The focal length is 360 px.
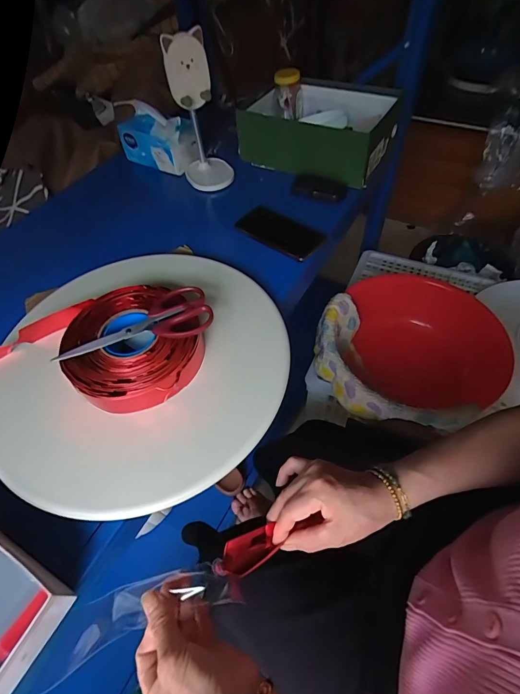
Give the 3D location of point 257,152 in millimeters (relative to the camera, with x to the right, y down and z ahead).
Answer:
(-6, -436, 804)

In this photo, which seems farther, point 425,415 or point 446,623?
point 425,415

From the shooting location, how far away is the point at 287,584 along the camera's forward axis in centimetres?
42.4

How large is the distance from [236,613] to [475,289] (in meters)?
0.856

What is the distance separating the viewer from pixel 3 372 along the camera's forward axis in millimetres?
485

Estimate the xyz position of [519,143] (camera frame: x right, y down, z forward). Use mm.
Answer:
(791, -620, 1094)

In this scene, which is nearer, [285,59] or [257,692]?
[257,692]

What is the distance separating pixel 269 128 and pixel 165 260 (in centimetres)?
37.8

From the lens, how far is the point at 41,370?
1.649ft

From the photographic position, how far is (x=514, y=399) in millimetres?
699

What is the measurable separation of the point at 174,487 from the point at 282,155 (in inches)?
27.91

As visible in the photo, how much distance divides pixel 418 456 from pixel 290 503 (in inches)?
5.45

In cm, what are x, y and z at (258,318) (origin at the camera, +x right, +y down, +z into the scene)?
(-0.2, -4.3, 52.9)

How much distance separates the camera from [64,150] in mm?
1087

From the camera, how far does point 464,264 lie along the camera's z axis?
3.525 ft

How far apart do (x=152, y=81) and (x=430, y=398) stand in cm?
108.5

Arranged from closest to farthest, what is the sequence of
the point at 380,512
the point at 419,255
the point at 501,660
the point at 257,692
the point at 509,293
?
the point at 501,660 < the point at 257,692 < the point at 380,512 < the point at 509,293 < the point at 419,255

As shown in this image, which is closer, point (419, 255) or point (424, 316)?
point (424, 316)

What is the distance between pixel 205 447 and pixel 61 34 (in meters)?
1.478

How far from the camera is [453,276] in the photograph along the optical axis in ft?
2.918

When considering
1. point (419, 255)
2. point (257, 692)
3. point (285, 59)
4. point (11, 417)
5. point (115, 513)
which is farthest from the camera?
point (285, 59)

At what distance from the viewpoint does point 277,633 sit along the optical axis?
0.402 metres

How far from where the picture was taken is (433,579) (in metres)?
0.316
